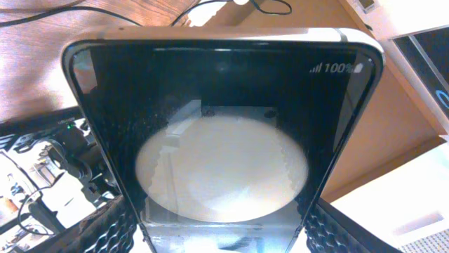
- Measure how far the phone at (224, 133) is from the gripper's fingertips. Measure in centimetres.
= 4.3
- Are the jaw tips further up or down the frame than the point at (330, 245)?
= up
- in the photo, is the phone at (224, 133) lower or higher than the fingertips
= higher
